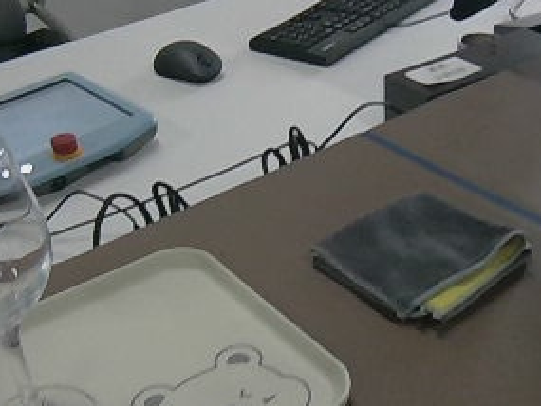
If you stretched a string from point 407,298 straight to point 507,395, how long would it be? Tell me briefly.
roughly 11.6cm
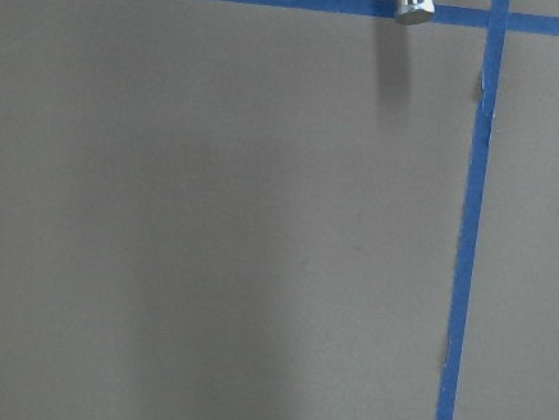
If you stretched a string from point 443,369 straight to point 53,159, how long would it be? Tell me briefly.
roughly 26.1cm
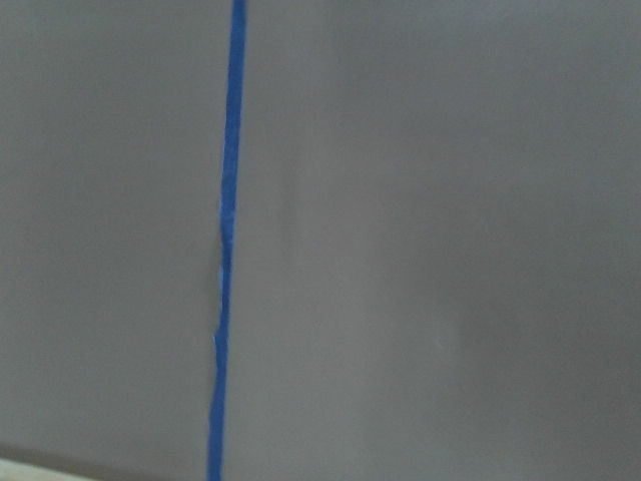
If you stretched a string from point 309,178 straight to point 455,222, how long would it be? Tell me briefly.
roughly 8.2cm
